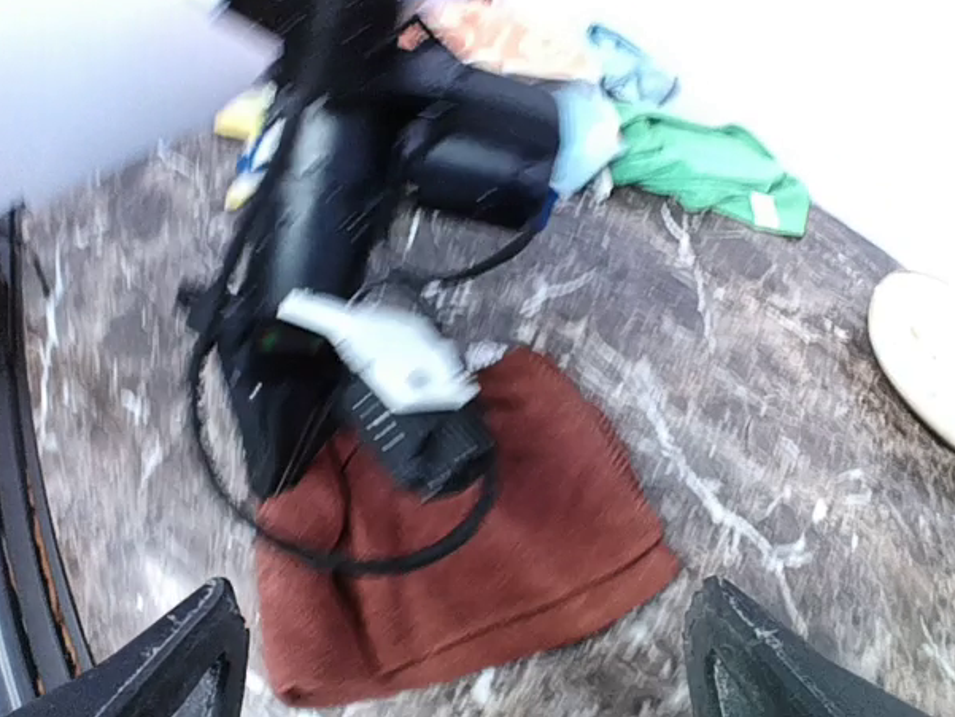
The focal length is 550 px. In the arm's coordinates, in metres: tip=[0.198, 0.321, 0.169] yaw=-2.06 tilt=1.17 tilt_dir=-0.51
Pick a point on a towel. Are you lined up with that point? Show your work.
Towel: pixel (526, 546)
Where the gripper would land if it went straight down: (454, 689)
Offset right in the picture ≈ 0.035 m
Offset up in the picture ≈ 0.068 m
Picture right, in the arm's axes = (cos(yaw), sin(yaw)) = (cos(-2.06), sin(-2.06)) = (-0.470, -0.883)
Picture up, in the arm's axes = (-sin(yaw), cos(yaw)) = (0.883, -0.470)
Move = offset right × picture right + offset up × picture up = 0.035 × (-0.470, -0.883) + 0.068 × (0.883, -0.470) = (0.044, -0.063) m
New position = tip + move = (0.198, 0.321) + (0.044, -0.063) = (0.242, 0.258) m
Length of the move = √(0.044² + (-0.063)²) = 0.077 m
Lined up (within 0.02 m)? 0.077 ≥ 0.02, so no
